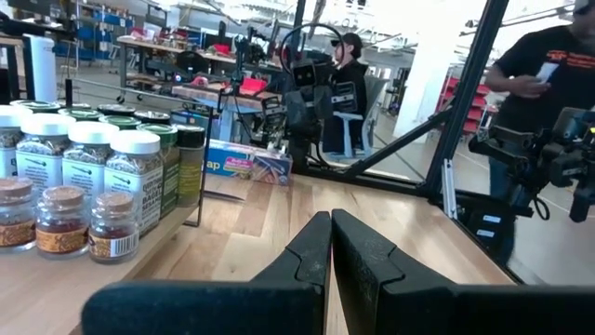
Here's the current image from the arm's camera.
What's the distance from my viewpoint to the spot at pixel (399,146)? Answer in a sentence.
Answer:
Measured from the camera, the spot at pixel (399,146) is 0.739 m away.
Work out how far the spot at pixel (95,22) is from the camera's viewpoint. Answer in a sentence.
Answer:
In this image, the depth of the spot at pixel (95,22) is roughly 3.879 m.
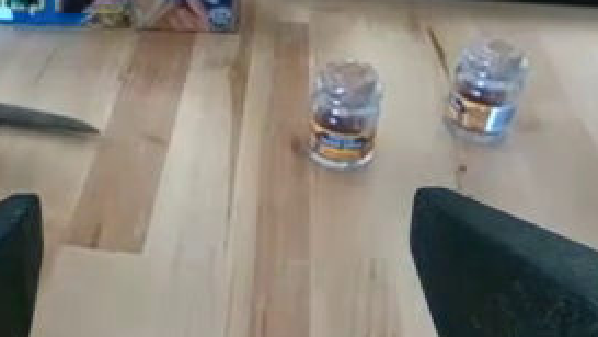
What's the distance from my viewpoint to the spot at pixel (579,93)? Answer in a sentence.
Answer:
Measured from the camera, the spot at pixel (579,93) is 0.536 m away.
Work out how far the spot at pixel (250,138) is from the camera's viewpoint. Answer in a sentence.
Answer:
In this image, the depth of the spot at pixel (250,138) is roughly 0.457 m.
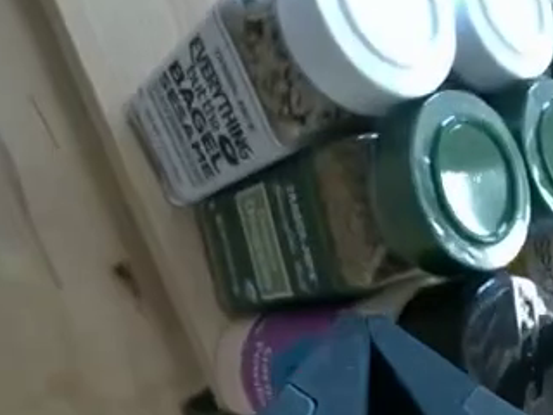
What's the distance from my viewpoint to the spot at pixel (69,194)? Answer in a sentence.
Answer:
Measured from the camera, the spot at pixel (69,194) is 0.231 m away.
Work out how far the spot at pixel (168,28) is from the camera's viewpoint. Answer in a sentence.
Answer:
In this image, the depth of the spot at pixel (168,28) is roughly 0.219 m.
